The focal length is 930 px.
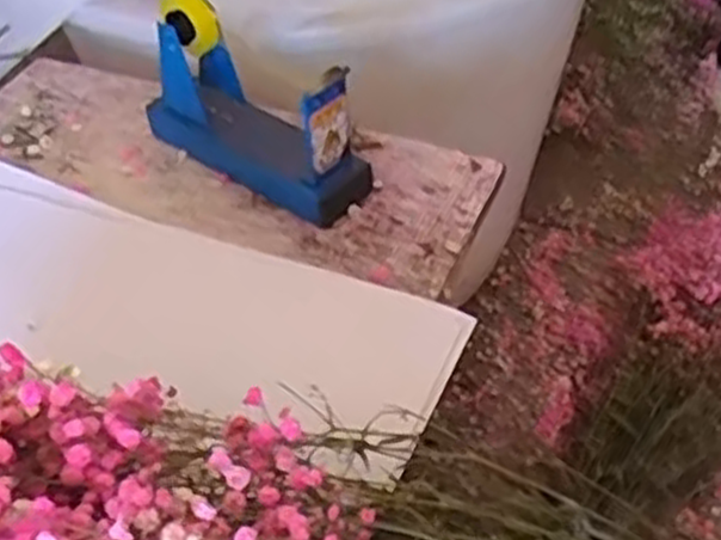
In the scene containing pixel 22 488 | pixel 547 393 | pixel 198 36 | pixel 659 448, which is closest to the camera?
pixel 22 488

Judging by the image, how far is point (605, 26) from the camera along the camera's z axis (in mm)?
1936

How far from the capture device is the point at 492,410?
4.485ft

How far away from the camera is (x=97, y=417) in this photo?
0.421 metres

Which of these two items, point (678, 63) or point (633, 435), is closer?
point (633, 435)

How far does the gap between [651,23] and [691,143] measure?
0.322m

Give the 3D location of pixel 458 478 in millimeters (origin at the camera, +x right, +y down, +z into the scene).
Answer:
(134, 284, 1258)

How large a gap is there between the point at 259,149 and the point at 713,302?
2.844ft

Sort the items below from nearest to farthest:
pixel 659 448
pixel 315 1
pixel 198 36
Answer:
1. pixel 198 36
2. pixel 315 1
3. pixel 659 448

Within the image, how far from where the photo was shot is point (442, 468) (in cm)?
126.7

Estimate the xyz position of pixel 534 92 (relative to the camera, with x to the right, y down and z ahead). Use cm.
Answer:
(21.8, -22.1, 117.5)

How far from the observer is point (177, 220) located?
75.6 cm

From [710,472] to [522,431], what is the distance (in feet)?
0.858

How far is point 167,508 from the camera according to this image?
0.407 meters

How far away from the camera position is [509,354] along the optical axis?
4.794 feet

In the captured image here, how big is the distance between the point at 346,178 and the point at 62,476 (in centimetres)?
38.3

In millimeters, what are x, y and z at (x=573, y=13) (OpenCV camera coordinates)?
(249, -299, 1100)

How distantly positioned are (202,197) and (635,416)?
0.733m

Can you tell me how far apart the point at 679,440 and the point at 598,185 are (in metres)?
0.661

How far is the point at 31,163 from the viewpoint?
824 mm

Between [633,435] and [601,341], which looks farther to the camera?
[601,341]

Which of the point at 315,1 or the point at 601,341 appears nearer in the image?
the point at 315,1

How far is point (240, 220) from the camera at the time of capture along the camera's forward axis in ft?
2.487
